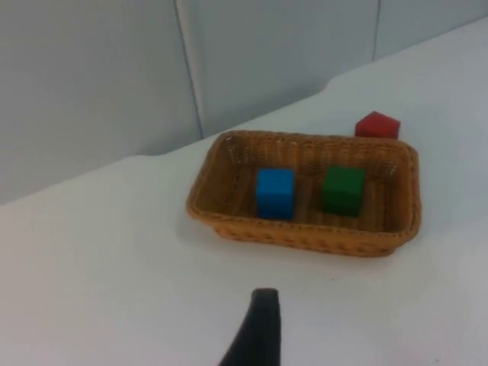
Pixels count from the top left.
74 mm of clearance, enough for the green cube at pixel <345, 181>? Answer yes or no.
Yes
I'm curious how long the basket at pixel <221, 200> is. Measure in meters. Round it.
0.29 m
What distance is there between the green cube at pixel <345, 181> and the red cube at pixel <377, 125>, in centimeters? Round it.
15 cm
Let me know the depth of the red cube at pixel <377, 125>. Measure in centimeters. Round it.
73 cm
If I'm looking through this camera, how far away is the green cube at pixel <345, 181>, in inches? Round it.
24 in
